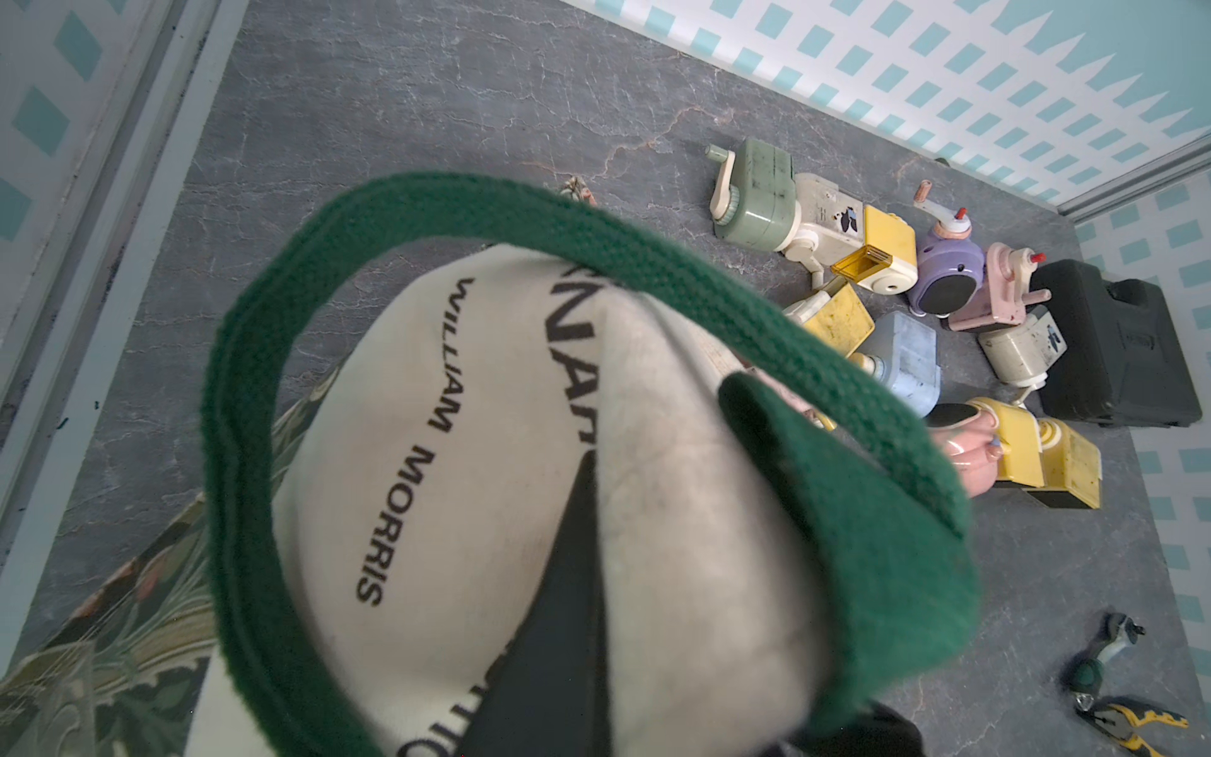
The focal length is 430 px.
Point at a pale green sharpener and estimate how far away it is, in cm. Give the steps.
Position in the image: (754, 224)
Edge pixels: (727, 198), (795, 191)
Apparent size = √((795 - 727)² + (198 - 191)²) = 68 px
True size ≈ 6.7 cm
Depth = focal length × true size / apparent size = 430 × 6.7 / 68 = 42.4 cm
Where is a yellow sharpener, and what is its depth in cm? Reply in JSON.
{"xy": [880, 266], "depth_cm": 43.5}
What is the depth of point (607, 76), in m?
0.43
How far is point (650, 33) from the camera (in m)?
0.46
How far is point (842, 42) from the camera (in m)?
0.48
